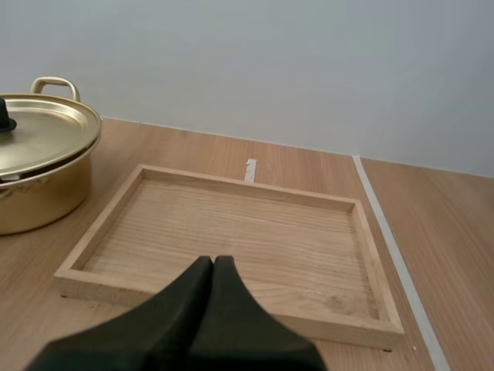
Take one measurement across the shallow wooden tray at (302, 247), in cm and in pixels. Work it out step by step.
Real span ≈ 26.0 cm
Edges: (90, 228), (384, 277)
Span in pixels = √((384 - 90)² + (277 - 228)²) = 298 px
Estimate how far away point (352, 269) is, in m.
0.28
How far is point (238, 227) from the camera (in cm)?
30.6
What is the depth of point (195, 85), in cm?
43.7
